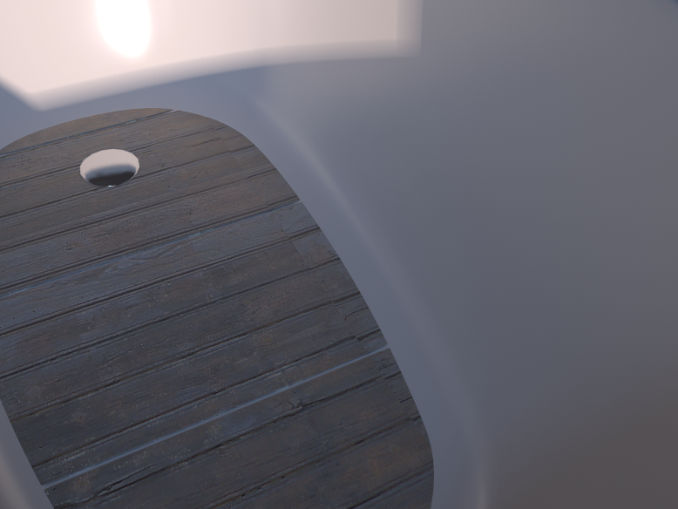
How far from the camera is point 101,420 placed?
3.95 feet

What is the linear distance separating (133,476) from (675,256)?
0.80 meters

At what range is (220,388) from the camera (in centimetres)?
126

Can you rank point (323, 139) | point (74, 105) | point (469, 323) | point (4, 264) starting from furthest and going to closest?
point (74, 105), point (323, 139), point (4, 264), point (469, 323)

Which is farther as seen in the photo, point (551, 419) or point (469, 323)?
point (469, 323)

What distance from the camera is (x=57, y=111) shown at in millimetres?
1704

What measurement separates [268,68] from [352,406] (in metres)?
0.81

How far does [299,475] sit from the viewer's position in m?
1.17

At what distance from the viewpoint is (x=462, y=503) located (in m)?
1.14

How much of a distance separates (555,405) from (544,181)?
12.3 inches

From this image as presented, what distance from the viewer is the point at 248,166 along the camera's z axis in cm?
164

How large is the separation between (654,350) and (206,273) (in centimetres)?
80

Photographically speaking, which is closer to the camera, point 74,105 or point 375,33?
point 375,33

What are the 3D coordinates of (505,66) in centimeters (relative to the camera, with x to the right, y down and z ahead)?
(25, -28, 115)

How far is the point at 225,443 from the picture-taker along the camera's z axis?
119 centimetres

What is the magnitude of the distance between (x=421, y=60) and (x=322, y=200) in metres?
0.37

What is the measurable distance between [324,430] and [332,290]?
291 mm

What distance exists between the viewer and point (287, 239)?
4.93 feet

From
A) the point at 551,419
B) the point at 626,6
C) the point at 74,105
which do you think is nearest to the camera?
the point at 626,6

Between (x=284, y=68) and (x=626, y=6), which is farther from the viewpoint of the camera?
(x=284, y=68)

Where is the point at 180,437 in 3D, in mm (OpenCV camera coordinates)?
(-246, 284, 1194)

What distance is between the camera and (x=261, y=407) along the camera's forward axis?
4.07 feet

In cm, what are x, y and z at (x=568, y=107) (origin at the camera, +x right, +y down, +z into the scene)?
(31, -20, 105)
